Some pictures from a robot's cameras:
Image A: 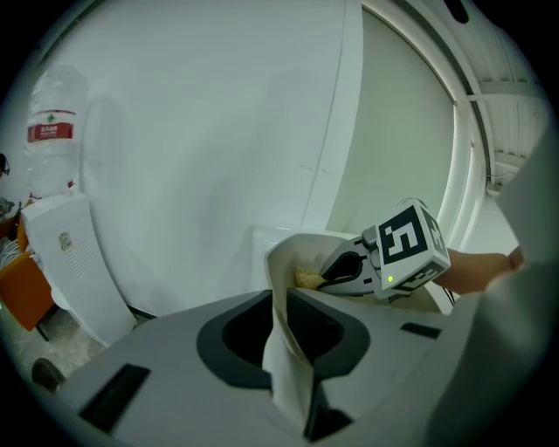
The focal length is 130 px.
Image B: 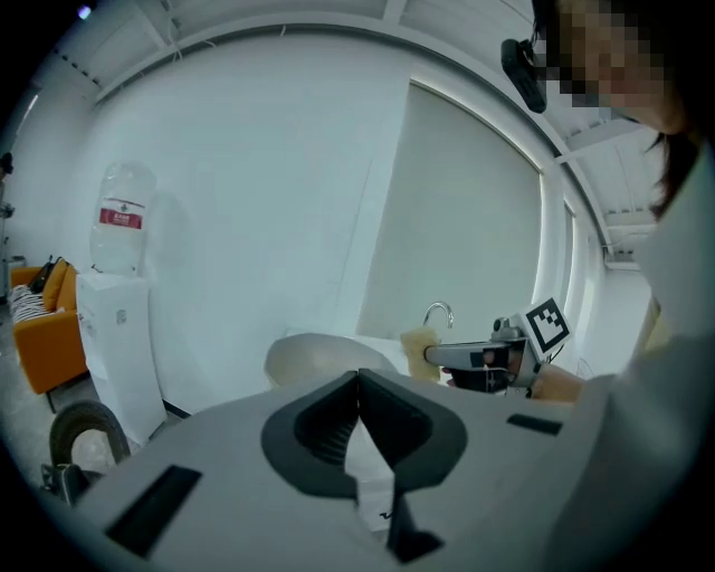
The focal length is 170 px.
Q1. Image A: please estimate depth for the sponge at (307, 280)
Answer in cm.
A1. About 22.1 cm

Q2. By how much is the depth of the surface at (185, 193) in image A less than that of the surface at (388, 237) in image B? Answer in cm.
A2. 44.7 cm

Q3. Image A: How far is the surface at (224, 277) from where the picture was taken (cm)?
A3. About 46.4 cm

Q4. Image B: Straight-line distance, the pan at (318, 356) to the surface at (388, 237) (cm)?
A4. About 60.9 cm

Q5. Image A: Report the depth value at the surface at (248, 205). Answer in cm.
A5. About 38.8 cm

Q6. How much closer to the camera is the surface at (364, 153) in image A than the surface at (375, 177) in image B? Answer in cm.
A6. 10.7 cm

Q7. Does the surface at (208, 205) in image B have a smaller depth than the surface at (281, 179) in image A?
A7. No

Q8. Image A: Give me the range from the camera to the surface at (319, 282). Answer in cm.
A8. About 21.8 cm

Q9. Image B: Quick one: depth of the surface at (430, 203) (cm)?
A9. About 81.5 cm

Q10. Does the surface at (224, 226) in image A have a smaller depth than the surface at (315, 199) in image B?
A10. Yes

